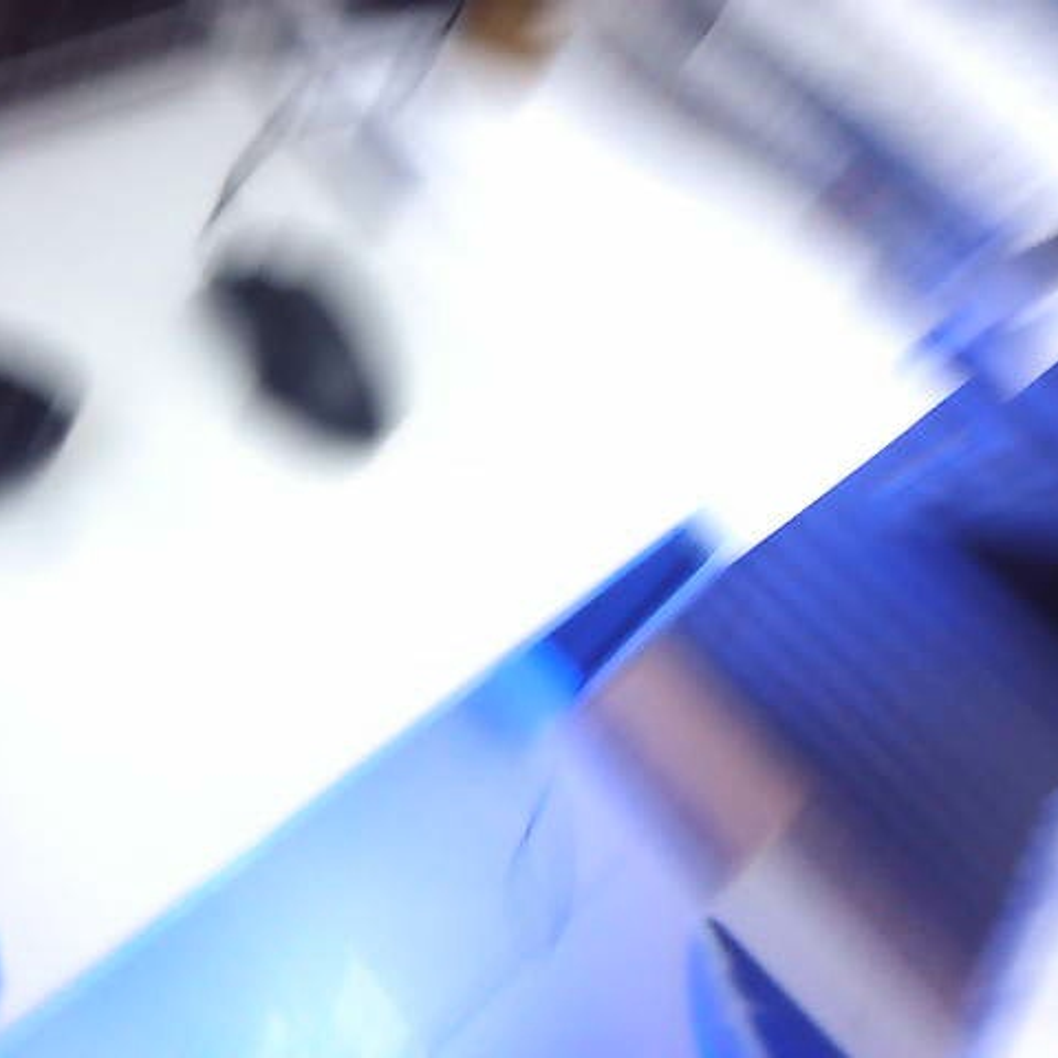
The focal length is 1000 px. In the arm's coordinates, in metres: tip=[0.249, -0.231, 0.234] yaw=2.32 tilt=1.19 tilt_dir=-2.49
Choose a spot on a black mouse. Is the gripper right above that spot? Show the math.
Black mouse: at (309, 364)
Spot straight below the gripper: below the picture
Error right in the picture ≈ -0.001 m
Error up in the picture ≈ 0.274 m
Picture right, in the arm's axes = (cos(yaw), sin(yaw)) = (cos(2.32), sin(2.32)) = (-0.681, 0.732)
Picture up, in the arm's axes = (-sin(yaw), cos(yaw)) = (-0.732, -0.681)
Move = error right × picture right + error up × picture up = -0.001 × (-0.681, 0.732) + 0.274 × (-0.732, -0.681) = (-0.200, -0.187) m
Goal = tip + move = (0.249, -0.231) + (-0.200, -0.187) = (0.049, -0.418) m
Distance to move = √((-0.200)² + (-0.187)²) = 0.274 m
Lined up (within 0.02 m)? 0.274 ≥ 0.02, so no
